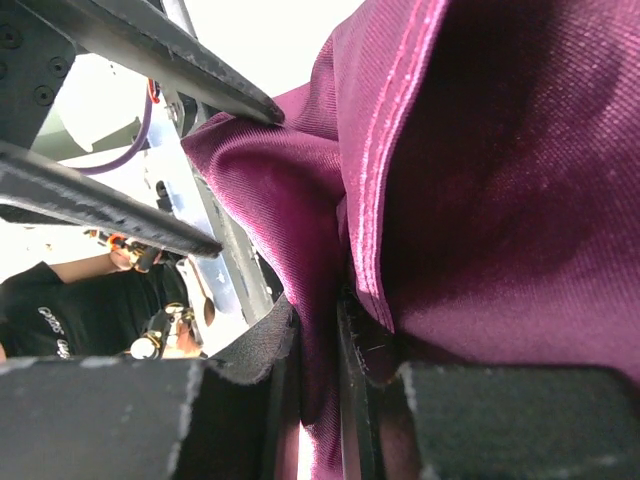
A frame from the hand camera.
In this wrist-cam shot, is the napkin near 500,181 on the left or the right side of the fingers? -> Right
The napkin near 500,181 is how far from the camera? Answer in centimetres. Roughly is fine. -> 9 cm
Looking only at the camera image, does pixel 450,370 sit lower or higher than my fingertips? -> Lower
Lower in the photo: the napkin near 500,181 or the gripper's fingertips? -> The gripper's fingertips
